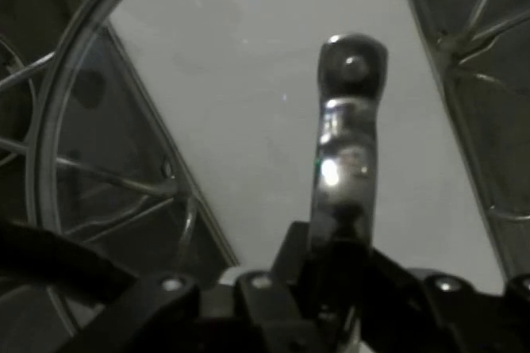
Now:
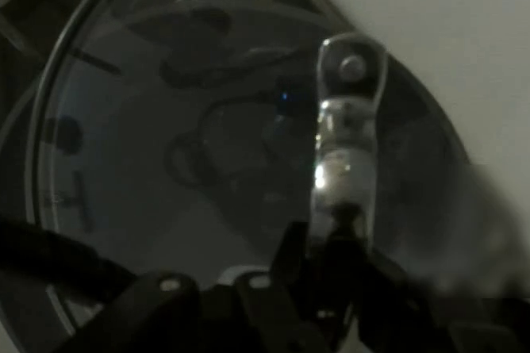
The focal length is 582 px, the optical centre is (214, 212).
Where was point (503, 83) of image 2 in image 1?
hidden
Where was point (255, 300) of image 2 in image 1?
on the gripper
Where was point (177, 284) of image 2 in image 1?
on the gripper
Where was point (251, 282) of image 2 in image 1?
on the gripper
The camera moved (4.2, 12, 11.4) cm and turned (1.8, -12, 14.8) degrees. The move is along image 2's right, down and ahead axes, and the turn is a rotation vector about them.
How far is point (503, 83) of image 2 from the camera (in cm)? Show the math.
In image 1: hidden, so can't triangulate
Depth by eye ~ 29.4 cm
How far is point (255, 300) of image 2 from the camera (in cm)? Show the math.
In image 1: it moves with the camera, so can't triangulate
Depth by eye ~ 11.6 cm
